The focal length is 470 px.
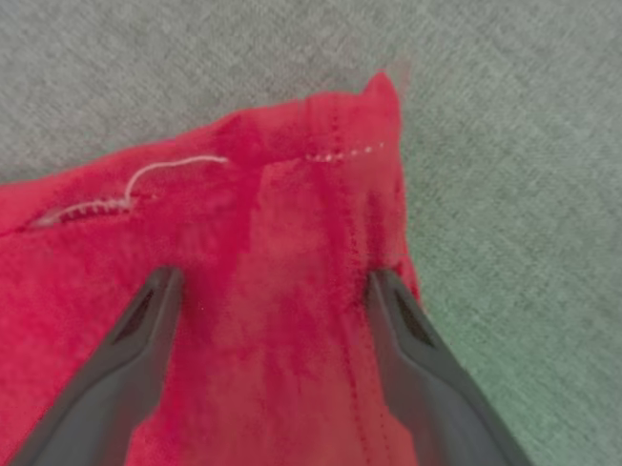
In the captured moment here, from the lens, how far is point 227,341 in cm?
10.1

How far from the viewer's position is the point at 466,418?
0.231 feet

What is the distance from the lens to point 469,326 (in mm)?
107

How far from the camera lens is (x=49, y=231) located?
0.099m

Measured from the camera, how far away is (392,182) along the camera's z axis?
4.12 inches

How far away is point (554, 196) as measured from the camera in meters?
0.109

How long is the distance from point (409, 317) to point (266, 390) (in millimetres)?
35

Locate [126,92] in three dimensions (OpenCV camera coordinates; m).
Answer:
(-0.041, -0.031, 0.101)

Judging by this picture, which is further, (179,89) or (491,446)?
(179,89)

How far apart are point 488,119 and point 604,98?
0.027 m

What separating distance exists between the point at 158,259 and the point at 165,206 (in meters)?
0.012

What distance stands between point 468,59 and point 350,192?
4.1 cm

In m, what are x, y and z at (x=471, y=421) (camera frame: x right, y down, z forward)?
(0.023, 0.027, 0.070)

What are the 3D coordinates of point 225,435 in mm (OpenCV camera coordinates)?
(-18, 44, 100)

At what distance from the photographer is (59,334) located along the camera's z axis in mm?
99

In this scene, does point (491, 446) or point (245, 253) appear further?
point (245, 253)

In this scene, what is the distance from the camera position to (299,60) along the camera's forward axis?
0.342ft

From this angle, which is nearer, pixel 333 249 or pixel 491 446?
pixel 491 446

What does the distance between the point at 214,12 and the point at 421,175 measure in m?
0.058

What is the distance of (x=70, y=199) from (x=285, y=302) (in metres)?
0.053

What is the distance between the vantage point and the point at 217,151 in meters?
0.101
